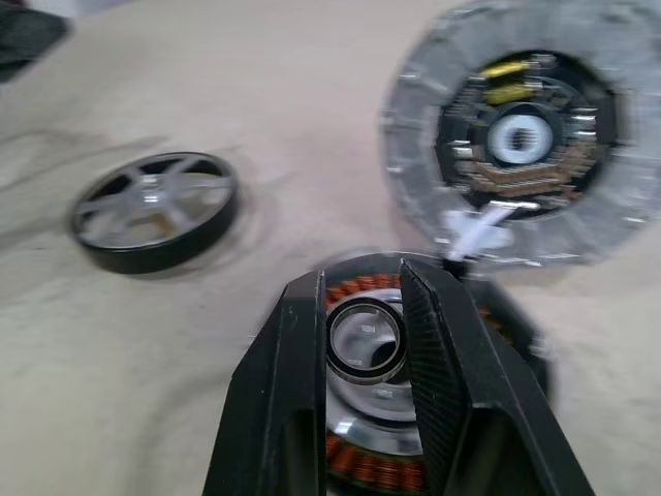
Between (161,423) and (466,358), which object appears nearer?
(466,358)

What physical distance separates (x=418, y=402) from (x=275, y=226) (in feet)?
0.484

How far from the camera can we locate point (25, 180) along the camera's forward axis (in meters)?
0.281

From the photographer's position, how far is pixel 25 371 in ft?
0.545

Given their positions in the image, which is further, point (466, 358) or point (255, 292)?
point (255, 292)

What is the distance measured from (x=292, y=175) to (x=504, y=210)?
140mm

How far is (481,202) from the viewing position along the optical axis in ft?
0.455

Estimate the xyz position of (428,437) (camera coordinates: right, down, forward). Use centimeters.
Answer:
(1.9, 3.5, 7.4)

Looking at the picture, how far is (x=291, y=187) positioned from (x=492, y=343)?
0.186 m

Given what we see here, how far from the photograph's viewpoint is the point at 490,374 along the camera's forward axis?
61 mm

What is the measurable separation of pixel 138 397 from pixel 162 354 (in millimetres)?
18

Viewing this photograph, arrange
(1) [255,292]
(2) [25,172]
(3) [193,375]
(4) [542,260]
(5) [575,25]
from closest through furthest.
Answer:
(5) [575,25]
(4) [542,260]
(3) [193,375]
(1) [255,292]
(2) [25,172]

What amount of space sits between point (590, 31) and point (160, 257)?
0.175 metres

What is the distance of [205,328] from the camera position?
17.2 centimetres

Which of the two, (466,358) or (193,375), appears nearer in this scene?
(466,358)

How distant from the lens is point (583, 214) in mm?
127

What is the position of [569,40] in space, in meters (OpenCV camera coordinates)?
(0.069, -0.059, 0.114)

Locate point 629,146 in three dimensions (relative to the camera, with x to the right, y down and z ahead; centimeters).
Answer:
(8.7, -2.9, 11.5)

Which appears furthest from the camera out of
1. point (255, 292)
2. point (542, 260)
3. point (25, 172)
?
point (25, 172)

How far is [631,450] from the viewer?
0.400ft

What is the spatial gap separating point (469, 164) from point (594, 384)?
0.282ft

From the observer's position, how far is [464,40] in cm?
12.4

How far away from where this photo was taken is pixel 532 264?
0.444 feet
